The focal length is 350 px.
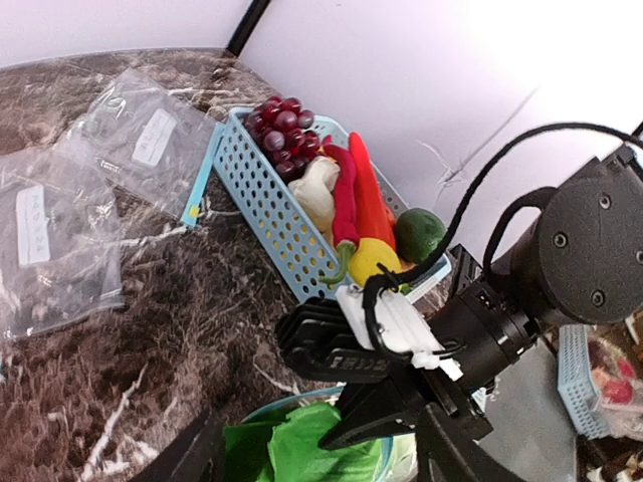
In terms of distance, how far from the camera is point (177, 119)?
0.423m

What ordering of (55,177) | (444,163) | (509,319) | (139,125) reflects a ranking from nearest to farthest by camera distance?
(509,319), (55,177), (139,125), (444,163)

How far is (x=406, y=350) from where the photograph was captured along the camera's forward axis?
13.6 cm

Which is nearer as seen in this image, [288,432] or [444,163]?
[288,432]

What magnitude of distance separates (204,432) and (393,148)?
718 millimetres

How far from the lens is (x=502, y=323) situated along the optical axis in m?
0.164

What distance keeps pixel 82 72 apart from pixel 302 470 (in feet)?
1.841

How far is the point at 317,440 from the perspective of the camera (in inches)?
7.86

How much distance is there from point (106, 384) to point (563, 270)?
285 mm

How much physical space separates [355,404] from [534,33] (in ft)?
2.303

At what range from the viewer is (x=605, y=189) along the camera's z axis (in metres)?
0.100

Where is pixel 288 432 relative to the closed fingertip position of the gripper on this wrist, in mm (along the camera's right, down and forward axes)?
(-17, 59, 92)

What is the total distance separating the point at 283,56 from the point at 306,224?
596 millimetres

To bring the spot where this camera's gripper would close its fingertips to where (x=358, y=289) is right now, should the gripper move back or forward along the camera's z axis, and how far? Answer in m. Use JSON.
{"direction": "forward", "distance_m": 0.063}

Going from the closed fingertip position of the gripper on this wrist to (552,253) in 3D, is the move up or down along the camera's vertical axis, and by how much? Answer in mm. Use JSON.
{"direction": "up", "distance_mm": 50}

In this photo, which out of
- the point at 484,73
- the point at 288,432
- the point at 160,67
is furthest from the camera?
the point at 484,73

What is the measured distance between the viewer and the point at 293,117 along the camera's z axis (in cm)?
33.2

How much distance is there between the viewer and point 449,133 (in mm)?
651

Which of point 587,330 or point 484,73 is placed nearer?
point 484,73

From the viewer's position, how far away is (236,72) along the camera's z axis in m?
0.651

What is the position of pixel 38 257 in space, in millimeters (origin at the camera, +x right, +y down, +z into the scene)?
(-219, 12, 215)

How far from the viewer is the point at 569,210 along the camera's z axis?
0.105 metres

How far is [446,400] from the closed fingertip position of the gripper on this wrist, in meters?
0.092

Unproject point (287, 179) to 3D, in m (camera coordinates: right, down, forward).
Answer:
(-0.026, -0.066, 0.353)

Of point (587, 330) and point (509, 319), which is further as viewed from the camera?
point (587, 330)

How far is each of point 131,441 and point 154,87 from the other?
17.49 inches

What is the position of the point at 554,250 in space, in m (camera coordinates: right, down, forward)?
(0.089, 0.003, 0.106)
